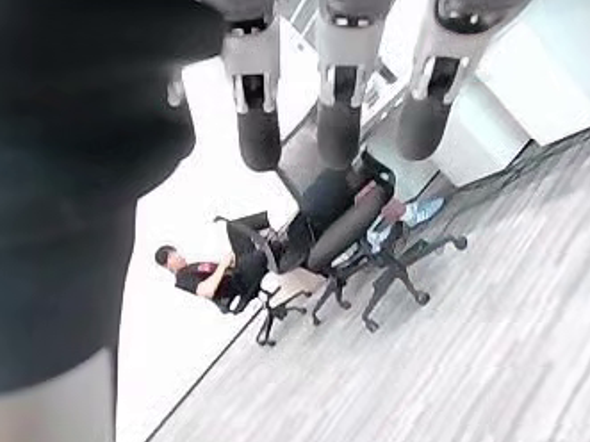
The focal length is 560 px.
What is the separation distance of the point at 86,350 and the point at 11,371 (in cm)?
1.1

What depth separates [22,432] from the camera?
7.7 centimetres

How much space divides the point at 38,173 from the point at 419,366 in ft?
6.916

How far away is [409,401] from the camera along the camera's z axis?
189.9 cm

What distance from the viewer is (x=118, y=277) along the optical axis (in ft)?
0.259

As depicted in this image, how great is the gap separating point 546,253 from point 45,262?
220.0 centimetres

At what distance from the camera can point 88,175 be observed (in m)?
0.067

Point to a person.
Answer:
(207, 277)

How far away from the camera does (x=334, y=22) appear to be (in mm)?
152

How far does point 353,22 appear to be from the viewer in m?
0.150

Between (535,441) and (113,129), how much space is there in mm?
1538

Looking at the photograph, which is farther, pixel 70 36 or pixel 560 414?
pixel 560 414

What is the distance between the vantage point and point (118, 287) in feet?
0.266

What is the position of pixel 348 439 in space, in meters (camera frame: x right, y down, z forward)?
(0.196, 0.788, 1.975)

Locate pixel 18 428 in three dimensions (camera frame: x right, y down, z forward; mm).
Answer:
(-41, 30, 76)

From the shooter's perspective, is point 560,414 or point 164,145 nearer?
point 164,145

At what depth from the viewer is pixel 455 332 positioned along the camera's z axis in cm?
207.4
